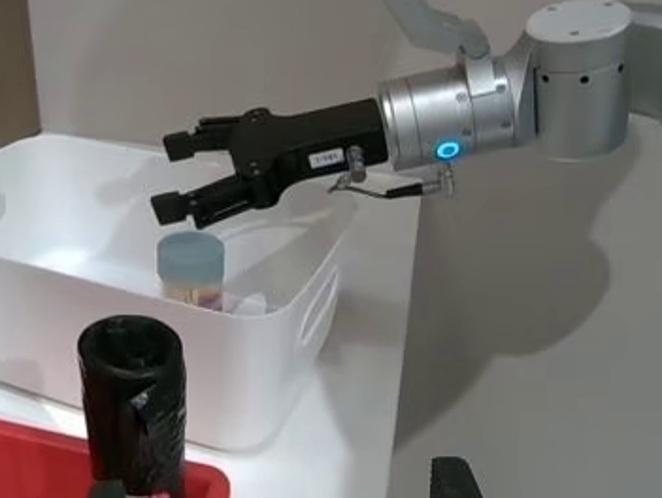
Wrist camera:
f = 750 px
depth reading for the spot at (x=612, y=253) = 37 inches.
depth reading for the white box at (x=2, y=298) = 18 inches.
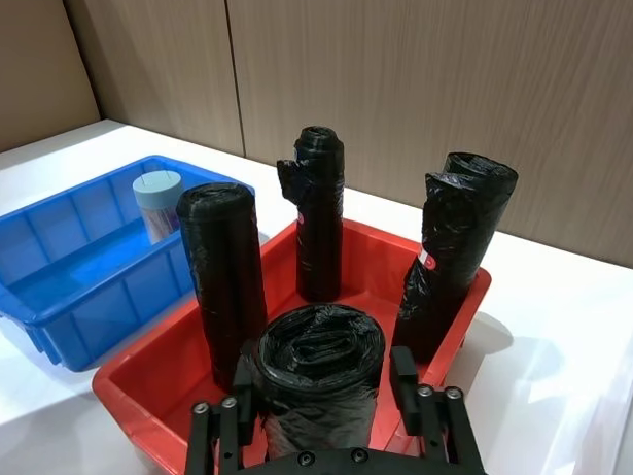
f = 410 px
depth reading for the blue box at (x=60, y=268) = 17 inches.
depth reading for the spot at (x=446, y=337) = 11 inches.
